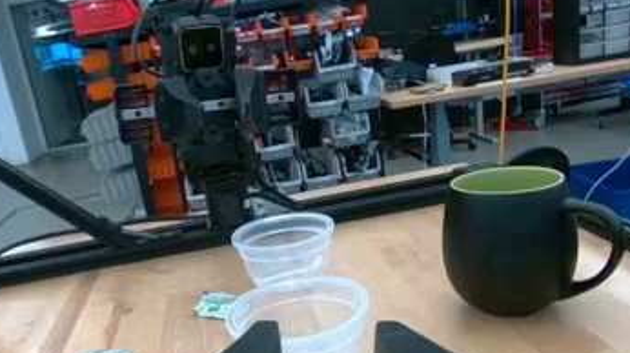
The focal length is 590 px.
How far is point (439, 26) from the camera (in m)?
4.199
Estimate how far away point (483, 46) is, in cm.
373.8
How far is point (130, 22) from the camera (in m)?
2.572
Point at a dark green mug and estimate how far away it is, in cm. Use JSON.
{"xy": [508, 222], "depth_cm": 43.0}
